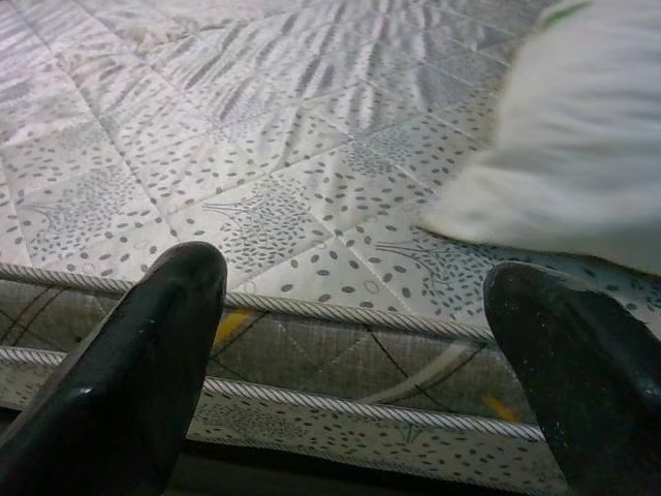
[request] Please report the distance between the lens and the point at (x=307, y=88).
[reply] About 489 mm.
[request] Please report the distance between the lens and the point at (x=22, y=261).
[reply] About 306 mm.
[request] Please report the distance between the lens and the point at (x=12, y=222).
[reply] About 335 mm.
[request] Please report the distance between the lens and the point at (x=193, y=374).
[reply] About 83 mm.
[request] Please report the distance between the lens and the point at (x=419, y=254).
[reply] About 302 mm.
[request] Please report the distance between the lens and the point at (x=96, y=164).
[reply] About 388 mm.
